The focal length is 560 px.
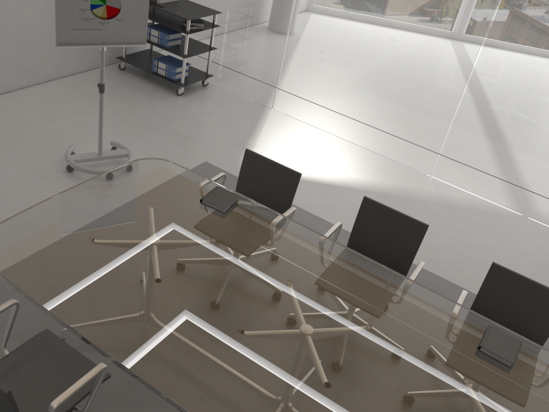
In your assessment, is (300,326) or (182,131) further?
(182,131)

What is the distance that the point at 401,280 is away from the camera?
296 cm

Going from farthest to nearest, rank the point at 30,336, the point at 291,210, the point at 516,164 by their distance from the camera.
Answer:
the point at 516,164
the point at 291,210
the point at 30,336

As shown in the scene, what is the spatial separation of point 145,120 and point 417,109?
104 inches

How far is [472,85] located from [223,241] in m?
3.20

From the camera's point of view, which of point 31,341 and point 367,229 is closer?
point 31,341

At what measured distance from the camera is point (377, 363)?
8.02 feet

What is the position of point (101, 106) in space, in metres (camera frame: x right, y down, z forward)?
(-1.35, -0.77, 4.34)

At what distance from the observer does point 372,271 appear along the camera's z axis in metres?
2.97

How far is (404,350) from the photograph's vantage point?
2.54 m

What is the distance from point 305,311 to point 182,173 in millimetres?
1263

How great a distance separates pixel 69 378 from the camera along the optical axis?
7.98ft

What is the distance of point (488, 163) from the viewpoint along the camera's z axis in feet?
17.3

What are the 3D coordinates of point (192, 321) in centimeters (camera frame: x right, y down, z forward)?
(-35, 50, 244)

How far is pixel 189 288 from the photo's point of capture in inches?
102

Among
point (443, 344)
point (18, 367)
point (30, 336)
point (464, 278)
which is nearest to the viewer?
point (18, 367)

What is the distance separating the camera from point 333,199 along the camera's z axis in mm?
4911

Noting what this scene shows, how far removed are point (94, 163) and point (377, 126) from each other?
9.13ft

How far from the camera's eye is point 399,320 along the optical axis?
8.84 ft

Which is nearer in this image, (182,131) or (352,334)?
(352,334)

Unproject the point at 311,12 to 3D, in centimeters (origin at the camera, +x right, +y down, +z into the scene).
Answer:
(37, -192, 557)

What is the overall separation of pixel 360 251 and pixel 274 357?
1.35 metres

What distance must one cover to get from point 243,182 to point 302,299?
126 centimetres
